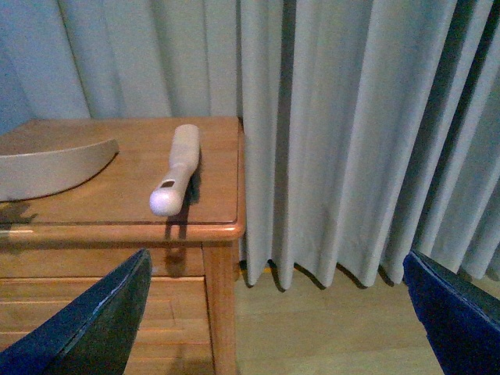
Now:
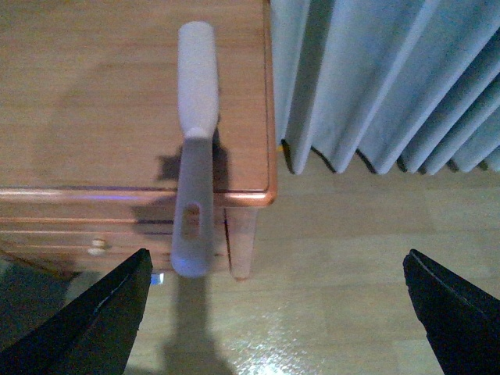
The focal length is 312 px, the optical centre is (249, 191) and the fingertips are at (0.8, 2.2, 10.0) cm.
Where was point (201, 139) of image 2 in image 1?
[181, 166]
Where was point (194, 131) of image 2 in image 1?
[177, 164]
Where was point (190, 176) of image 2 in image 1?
[170, 176]
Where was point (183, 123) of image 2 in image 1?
[171, 162]
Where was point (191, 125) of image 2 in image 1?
[176, 162]
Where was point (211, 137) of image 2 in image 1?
[189, 169]
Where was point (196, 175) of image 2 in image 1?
[175, 176]
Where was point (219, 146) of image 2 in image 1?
[199, 199]
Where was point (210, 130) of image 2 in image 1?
[189, 165]
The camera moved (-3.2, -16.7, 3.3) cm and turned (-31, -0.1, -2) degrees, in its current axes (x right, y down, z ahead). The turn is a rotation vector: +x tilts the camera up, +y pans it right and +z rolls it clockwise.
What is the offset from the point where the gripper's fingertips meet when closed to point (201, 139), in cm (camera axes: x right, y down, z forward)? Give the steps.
Match in image 1: (181, 166)
Lens distortion: small
Corrected for the turn = (181, 166) rotated by (31, 0.1, 2) degrees = (171, -35)
Disparity in y = -35 - 139 = -174 px
Pixels from centre = -35 - 191 = -226 px
Depth = (focal length · move down - pixels from centre · move ahead) / disparity = (312 · (-16.7) - (-226) · 3.3) / (-174) = (-5210.4 - (-745.8)) / (-174) = -4464.6 / (-174) = 25.7 cm
Right of the camera = (x - centre x) · depth / focal length = (201 - 249) · 25.7 / 312 = -4.0 cm
Down from the camera = (y - centre y) · depth / focal length = (139 - 191) · 25.7 / 312 = -4.3 cm
Offset = (right, down, depth) - fingertips = (-4.0, -4.3, 25.7) - (0.8, 2.2, 10.0) = (-4.8, -6.5, 15.7) cm
Between the fingers? no
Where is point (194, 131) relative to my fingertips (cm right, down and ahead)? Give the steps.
Match in image 1: (177, 164)
Lens distortion: small
Corrected for the turn = (177, 164) rotated by (31, 0.1, 2) degrees = (166, -39)
Disparity in y = -39 - 131 = -170 px
Pixels from centre = -39 - 191 = -230 px
Depth = (focal length · move down - pixels from centre · move ahead) / disparity = (312 · (-16.7) - (-230) · 3.3) / (-170) = (-5210.4 - (-759)) / (-170) = -4451.4 / (-170) = 26.2 cm
Right of the camera = (x - centre x) · depth / focal length = (194 - 249) · 26.2 / 312 = -4.6 cm
Down from the camera = (y - centre y) · depth / focal length = (131 - 191) · 26.2 / 312 = -5.0 cm
Offset = (right, down, depth) - fingertips = (-4.6, -5.0, 26.2) - (0.8, 2.2, 10.0) = (-5.4, -7.2, 16.2) cm
Between the fingers? no
